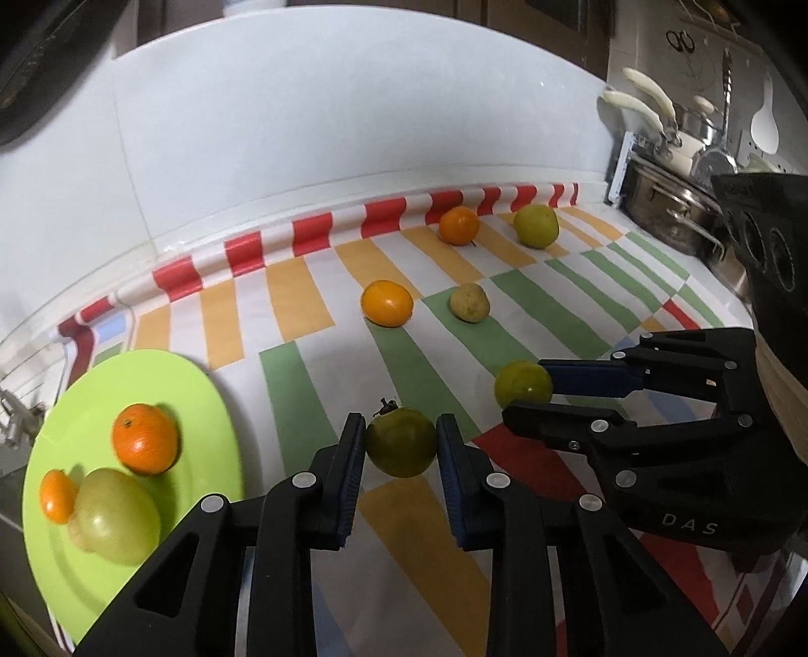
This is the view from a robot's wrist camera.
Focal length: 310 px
[request] how wide the orange near column 385, row 299 is, in inches? Format: JSON
[reply] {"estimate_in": 1.4}
[request] Estimate the distance that separates the yellow-green fruit near column 534, row 222 and the orange near column 385, row 299. Measure in inches. Format: JSON
[reply] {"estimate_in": 7.6}
[request] Tell me which of the green plate and the yellow-green fruit near column 534, row 222 is more distant from the lens. Format: JSON
[reply] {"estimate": "yellow-green fruit"}
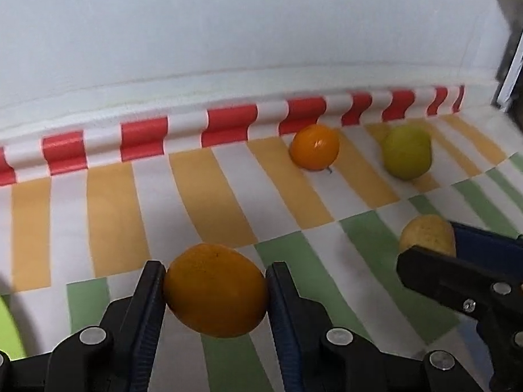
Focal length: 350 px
[request] Estimate the distance that separates the yellow-green fruit near column 407, row 144 and the orange near column 214, row 290. Measure in inches. Format: JSON
[reply] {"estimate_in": 9.5}
[request] Tell me which of the yellow-green fruit near column 407, row 144 and the orange near column 214, row 290 is more distant from the lens. Format: JSON
[reply] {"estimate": "yellow-green fruit"}
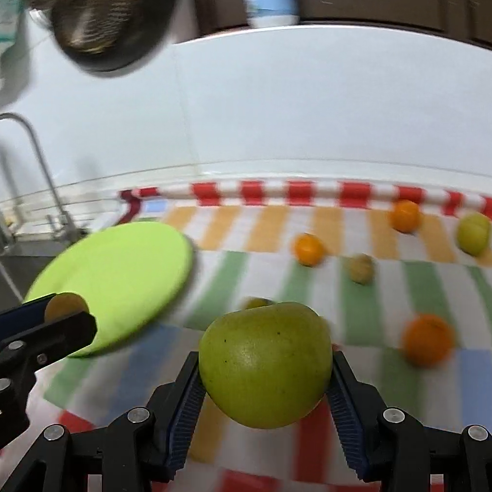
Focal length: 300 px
[request] Estimate the distance that separates the green plate near column 127, row 270 and the big green fruit near column 264, row 360. Measure in inches. Format: JSON
[reply] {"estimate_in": 11.4}
[request] Tell me which of the big green fruit near column 264, row 360 and the green plate is more distant from the lens. Format: JSON
[reply] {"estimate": "green plate"}
